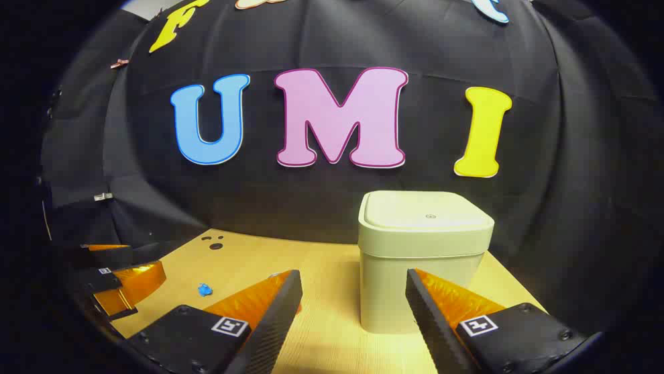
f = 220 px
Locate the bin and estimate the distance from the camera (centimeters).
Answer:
(424, 256), 24.5 centimeters
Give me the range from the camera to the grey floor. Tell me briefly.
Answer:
I can't see the grey floor here.
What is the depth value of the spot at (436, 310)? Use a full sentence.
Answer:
The photo places the spot at (436, 310) at a depth of 8.1 centimeters.
